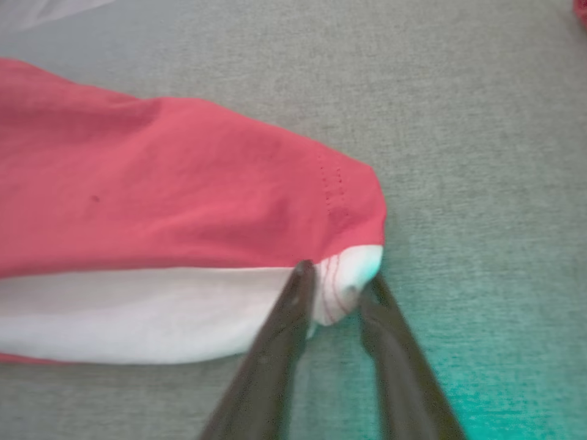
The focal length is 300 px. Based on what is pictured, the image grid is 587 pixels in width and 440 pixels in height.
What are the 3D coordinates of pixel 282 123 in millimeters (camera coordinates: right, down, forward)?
(-4, -42, 136)

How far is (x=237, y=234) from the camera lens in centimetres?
9.9

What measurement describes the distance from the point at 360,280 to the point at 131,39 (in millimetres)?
217

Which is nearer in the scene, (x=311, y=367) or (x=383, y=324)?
(x=383, y=324)

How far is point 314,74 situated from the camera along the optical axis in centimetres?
14.8

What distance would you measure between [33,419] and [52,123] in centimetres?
10.9

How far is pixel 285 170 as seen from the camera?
0.343ft

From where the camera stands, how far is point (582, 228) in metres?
0.088

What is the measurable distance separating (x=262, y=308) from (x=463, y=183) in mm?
83

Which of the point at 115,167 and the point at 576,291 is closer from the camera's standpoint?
the point at 576,291

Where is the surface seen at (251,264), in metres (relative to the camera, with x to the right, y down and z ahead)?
(-0.013, 0.014, 0.097)

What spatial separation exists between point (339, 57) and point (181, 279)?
0.411 feet

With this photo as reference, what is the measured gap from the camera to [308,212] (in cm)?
9.8

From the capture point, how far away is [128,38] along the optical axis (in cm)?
20.9

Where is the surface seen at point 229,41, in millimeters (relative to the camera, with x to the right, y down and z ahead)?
(-35, -99, 178)

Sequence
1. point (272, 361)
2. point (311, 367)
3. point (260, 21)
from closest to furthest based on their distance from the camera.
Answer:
point (272, 361), point (311, 367), point (260, 21)

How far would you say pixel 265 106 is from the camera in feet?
0.471

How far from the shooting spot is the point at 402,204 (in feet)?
0.348

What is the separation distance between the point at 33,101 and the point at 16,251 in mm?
61

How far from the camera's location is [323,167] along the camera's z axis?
0.101m

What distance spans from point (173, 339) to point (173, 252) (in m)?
0.027

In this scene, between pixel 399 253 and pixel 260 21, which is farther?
pixel 260 21

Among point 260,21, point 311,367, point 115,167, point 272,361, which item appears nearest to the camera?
point 272,361
